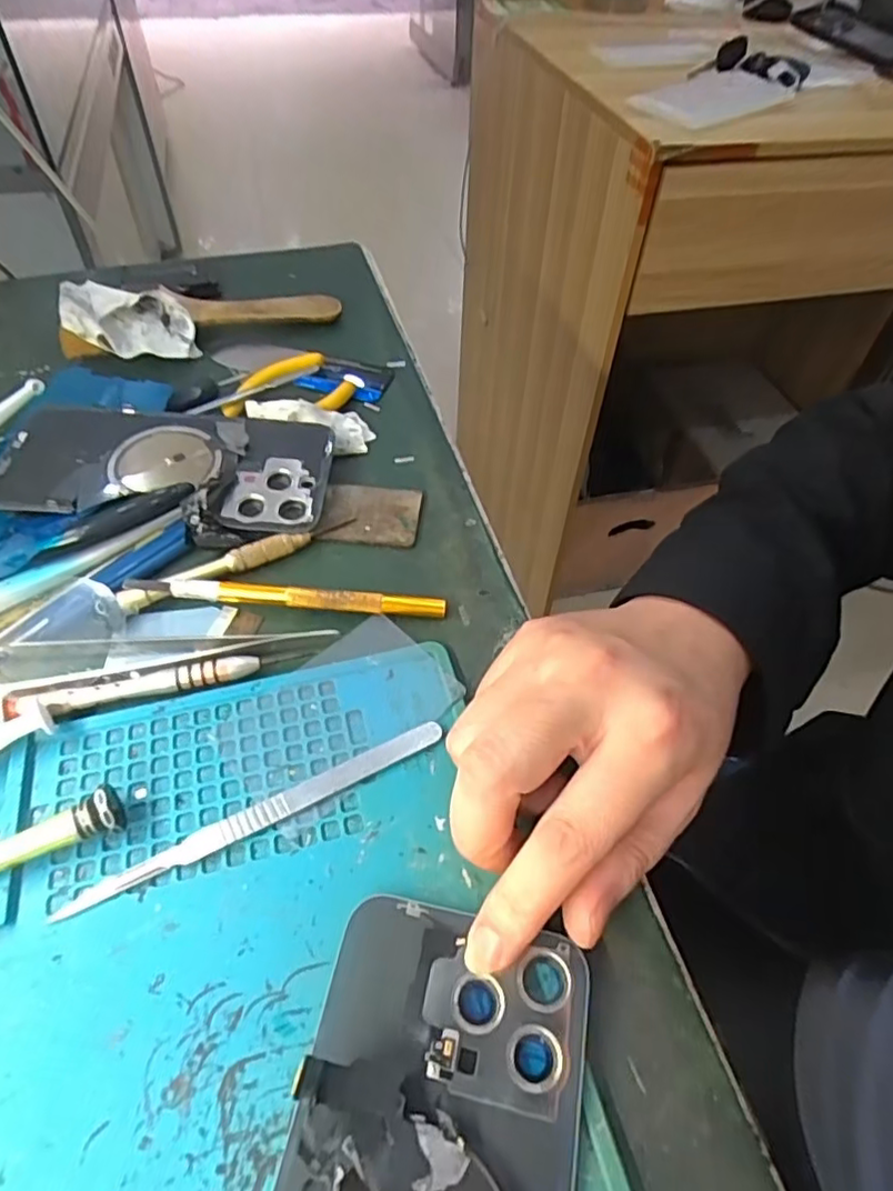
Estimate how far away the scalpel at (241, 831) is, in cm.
22.7
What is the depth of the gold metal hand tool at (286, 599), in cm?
28.1
